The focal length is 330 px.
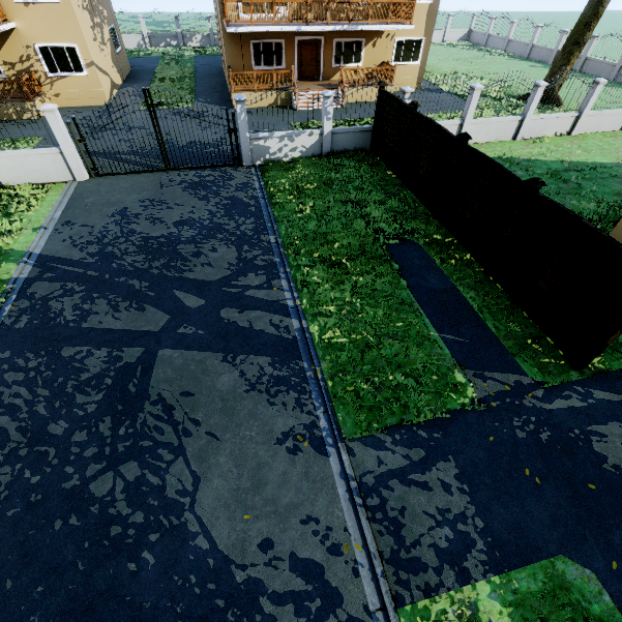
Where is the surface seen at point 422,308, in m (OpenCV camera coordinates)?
(2.69, -0.07, 8.00)

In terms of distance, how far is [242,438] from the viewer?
5897mm

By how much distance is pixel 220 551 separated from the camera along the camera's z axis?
4.79m

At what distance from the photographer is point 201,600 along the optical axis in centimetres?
443

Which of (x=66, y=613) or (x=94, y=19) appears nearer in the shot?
(x=66, y=613)

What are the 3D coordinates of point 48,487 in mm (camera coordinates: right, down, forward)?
(-4173, 2796, 5280)

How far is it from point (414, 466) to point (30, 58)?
25626 mm

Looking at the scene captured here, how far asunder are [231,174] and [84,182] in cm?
551

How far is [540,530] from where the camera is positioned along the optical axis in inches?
196

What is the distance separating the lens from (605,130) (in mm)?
16803

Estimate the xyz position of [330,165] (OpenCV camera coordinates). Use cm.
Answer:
(80, -602, 1345)

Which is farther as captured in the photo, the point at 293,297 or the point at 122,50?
the point at 122,50

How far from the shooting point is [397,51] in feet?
68.2

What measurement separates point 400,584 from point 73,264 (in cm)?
1025

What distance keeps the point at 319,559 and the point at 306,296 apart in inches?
207

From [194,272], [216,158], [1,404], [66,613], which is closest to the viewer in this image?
[66,613]

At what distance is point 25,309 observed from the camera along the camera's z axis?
787cm

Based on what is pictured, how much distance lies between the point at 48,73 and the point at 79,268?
16.6 meters

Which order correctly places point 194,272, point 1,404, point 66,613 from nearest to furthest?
point 66,613 < point 1,404 < point 194,272

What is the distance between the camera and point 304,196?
11.7 meters

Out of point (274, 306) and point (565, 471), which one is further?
point (274, 306)

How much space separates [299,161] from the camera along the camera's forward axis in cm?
1341

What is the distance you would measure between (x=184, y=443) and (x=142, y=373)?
187cm
